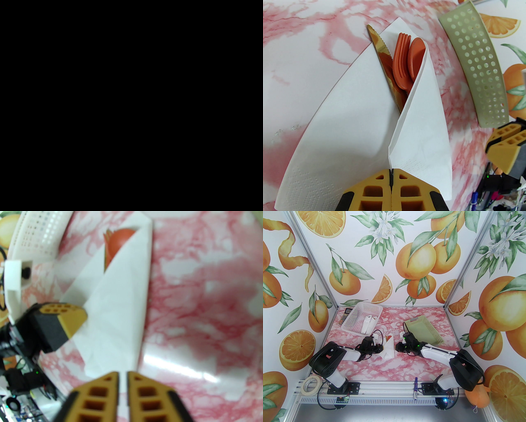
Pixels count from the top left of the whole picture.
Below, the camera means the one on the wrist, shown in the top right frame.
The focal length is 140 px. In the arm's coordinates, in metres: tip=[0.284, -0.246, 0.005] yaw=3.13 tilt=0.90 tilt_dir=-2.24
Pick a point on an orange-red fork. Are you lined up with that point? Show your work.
Orange-red fork: at (400, 61)
Where the gripper would land, going straight down: (380, 168)
Error right in the image ≈ 0.012 m
Error up in the image ≈ 0.085 m
Image right, in the arm's axes = (cos(yaw), sin(yaw)) = (cos(3.13), sin(3.13)) = (-1.000, 0.012)
Image up, in the arm's axes = (-sin(yaw), cos(yaw)) = (-0.012, -1.000)
Move = error right · image right + error up · image up = 0.012 · (-1.000, 0.012) + 0.085 · (-0.012, -1.000) = (-0.013, -0.085) m
Target = tip + move = (0.284, -0.246) + (-0.013, -0.085) = (0.271, -0.331) m
Length of the move = √((-0.013)² + (-0.085)²) = 0.086 m
Lined up (within 0.02 m)? 0.086 ≥ 0.02, so no
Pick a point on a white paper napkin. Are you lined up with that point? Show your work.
White paper napkin: at (351, 115)
Where the gripper would land, going straight down: (380, 168)
Error right in the image ≈ -0.023 m
Error up in the image ≈ 0.039 m
Image right, in the arm's axes = (cos(yaw), sin(yaw)) = (cos(3.13), sin(3.13)) = (-1.000, 0.012)
Image up, in the arm's axes = (-sin(yaw), cos(yaw)) = (-0.012, -1.000)
Move = error right · image right + error up · image up = -0.023 · (-1.000, 0.012) + 0.039 · (-0.012, -1.000) = (0.023, -0.039) m
Target = tip + move = (0.284, -0.246) + (0.023, -0.039) = (0.307, -0.285) m
Length of the move = √(0.023² + (-0.039)²) = 0.045 m
Lined up (within 0.02 m)? 0.045 ≥ 0.02, so no
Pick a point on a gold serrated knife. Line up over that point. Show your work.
Gold serrated knife: at (377, 45)
Where the gripper would land, going straight down: (380, 168)
Error right in the image ≈ -0.006 m
Error up in the image ≈ 0.097 m
Image right, in the arm's axes = (cos(yaw), sin(yaw)) = (cos(3.13), sin(3.13)) = (-1.000, 0.012)
Image up, in the arm's axes = (-sin(yaw), cos(yaw)) = (-0.012, -1.000)
Move = error right · image right + error up · image up = -0.006 · (-1.000, 0.012) + 0.097 · (-0.012, -1.000) = (0.005, -0.097) m
Target = tip + move = (0.284, -0.246) + (0.005, -0.097) = (0.289, -0.343) m
Length of the move = √(0.005² + (-0.097)²) = 0.097 m
Lined up already (within 0.02 m)? 0.097 ≥ 0.02, so no
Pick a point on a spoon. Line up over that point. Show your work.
Spoon: at (416, 54)
Where the gripper would land, going straight down: (380, 168)
Error right in the image ≈ 0.025 m
Error up in the image ≈ 0.093 m
Image right, in the arm's axes = (cos(yaw), sin(yaw)) = (cos(3.13), sin(3.13)) = (-1.000, 0.012)
Image up, in the arm's axes = (-sin(yaw), cos(yaw)) = (-0.012, -1.000)
Move = error right · image right + error up · image up = 0.025 · (-1.000, 0.012) + 0.093 · (-0.012, -1.000) = (-0.026, -0.093) m
Target = tip + move = (0.284, -0.246) + (-0.026, -0.093) = (0.258, -0.339) m
Length of the move = √((-0.026)² + (-0.093)²) = 0.097 m
Lined up already (within 0.02 m)? 0.097 ≥ 0.02, so no
